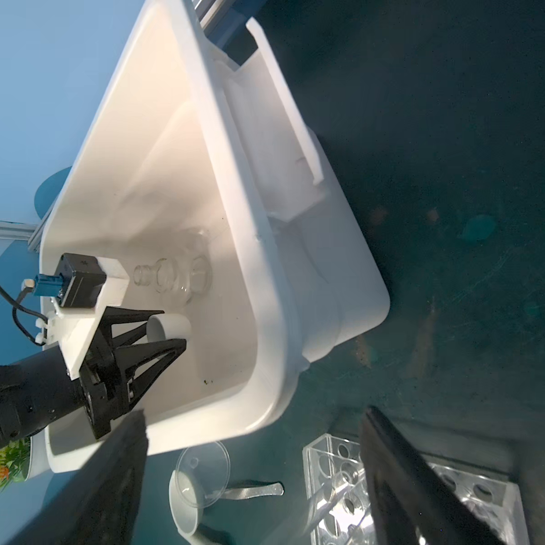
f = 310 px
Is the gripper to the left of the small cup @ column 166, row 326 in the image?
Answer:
no
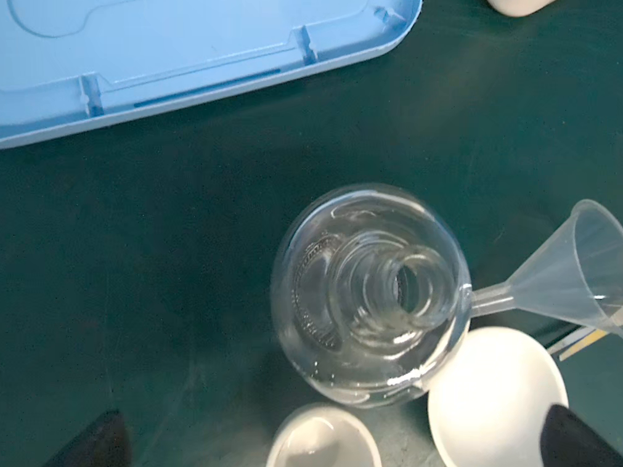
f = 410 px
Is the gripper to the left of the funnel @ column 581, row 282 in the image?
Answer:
yes
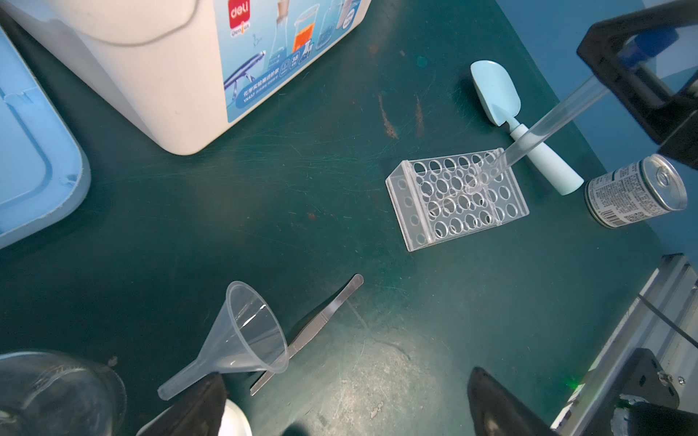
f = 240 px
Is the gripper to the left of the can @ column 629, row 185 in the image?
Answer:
yes
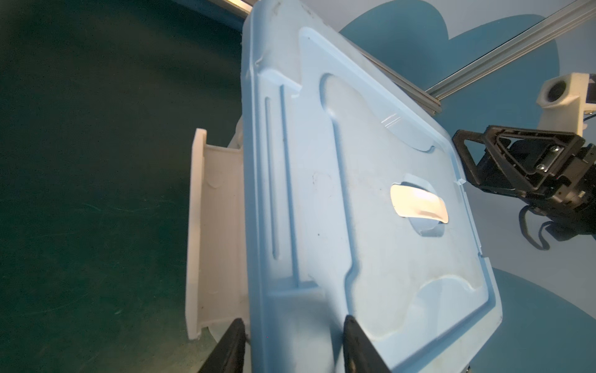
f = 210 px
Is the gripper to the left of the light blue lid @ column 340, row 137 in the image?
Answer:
yes
